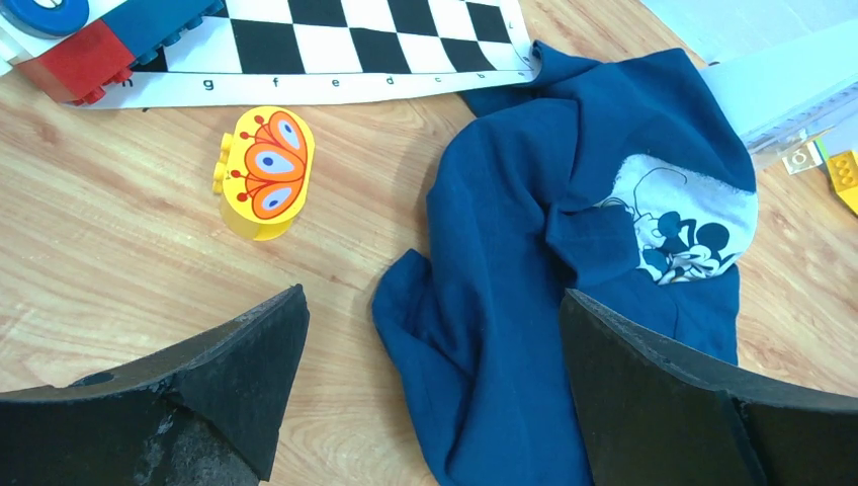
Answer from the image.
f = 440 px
How much approach distance remains between the fingertips and the garment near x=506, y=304? Don't use digits.
sixty-eight millimetres
Must the end effector translate rightward to align with the yellow butterfly block?
no
Is the garment on the left or right of the gripper as seen in the photo?
right
